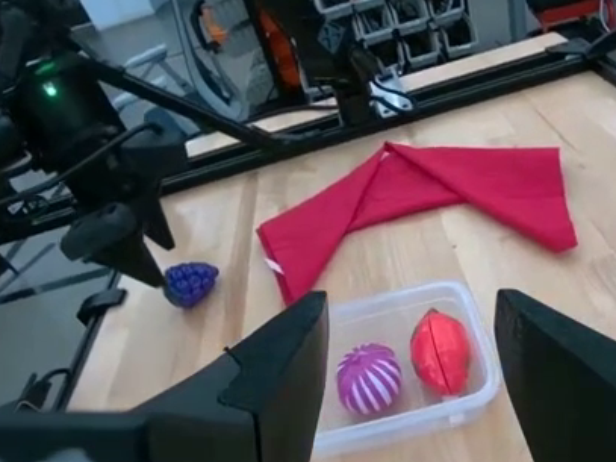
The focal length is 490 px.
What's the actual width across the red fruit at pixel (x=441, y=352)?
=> 45 mm
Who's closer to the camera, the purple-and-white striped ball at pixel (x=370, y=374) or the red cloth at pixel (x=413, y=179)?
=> the purple-and-white striped ball
